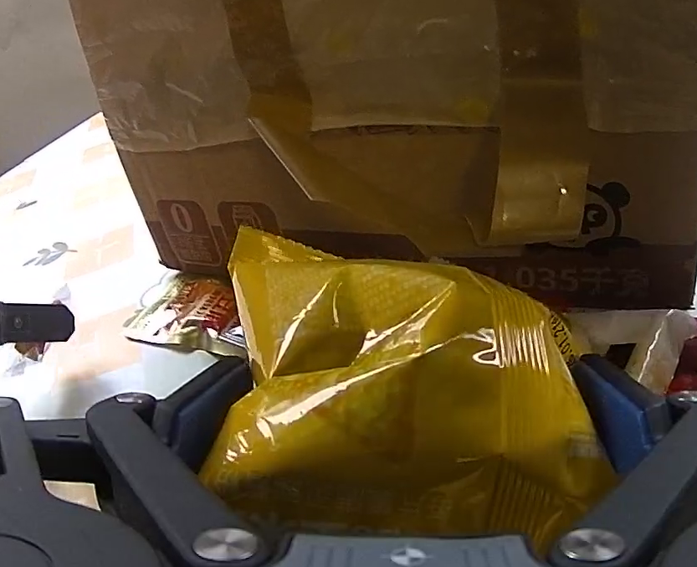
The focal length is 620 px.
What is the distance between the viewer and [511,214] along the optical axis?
183 mm

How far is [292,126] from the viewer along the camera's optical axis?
25.2cm

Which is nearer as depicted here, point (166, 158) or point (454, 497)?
point (454, 497)

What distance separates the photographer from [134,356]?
0.999 ft

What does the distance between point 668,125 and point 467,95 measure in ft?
0.243

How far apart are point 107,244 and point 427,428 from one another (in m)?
0.359

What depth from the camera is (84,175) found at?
1.735 ft

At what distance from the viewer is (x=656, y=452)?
7.4 centimetres

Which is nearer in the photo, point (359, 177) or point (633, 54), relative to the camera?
point (633, 54)

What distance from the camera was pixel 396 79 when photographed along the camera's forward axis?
222 mm

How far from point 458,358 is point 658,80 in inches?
5.52

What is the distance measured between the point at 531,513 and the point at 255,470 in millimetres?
47

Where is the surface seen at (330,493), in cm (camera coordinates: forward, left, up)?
(10.3, 0.3, -3.6)

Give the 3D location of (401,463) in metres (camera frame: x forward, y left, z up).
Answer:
(0.102, -0.008, -0.030)

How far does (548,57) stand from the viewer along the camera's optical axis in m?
0.195

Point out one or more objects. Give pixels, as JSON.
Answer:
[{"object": "yellow crinkly snack bag", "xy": [405, 369]}]

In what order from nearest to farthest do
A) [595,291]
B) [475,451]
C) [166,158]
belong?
[475,451] < [595,291] < [166,158]

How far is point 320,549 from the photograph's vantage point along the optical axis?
2.35 inches
